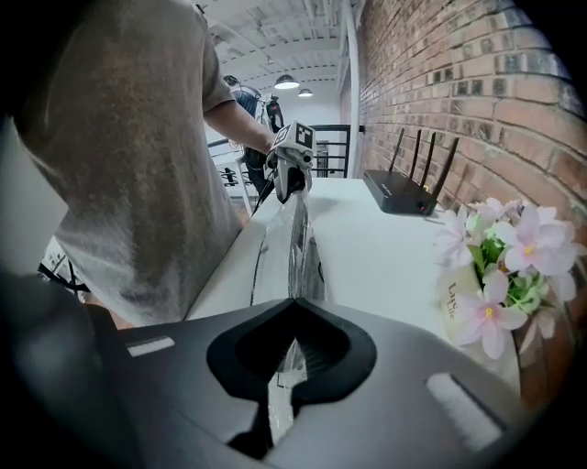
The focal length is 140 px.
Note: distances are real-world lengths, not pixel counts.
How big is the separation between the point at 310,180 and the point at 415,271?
300mm

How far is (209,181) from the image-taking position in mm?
220

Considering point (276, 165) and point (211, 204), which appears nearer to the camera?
point (211, 204)

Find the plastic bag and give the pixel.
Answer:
(298, 243)

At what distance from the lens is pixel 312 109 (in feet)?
11.209

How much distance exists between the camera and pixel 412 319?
14.3 cm

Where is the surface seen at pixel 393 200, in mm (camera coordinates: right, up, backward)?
(252, 82, -312)

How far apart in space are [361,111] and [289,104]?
11.175ft

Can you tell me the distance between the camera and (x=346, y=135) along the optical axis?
1.500 meters

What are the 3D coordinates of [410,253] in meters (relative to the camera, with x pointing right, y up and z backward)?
(0.230, -0.044, -0.230)

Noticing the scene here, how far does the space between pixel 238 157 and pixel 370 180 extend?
57.41 inches

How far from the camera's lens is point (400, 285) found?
187mm

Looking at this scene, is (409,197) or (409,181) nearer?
(409,197)

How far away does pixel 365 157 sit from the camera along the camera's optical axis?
1.349 metres

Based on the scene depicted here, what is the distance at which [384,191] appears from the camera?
334mm

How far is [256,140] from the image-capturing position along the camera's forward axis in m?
0.341

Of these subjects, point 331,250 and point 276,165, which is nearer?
point 331,250

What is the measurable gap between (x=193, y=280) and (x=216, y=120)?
39.3 centimetres
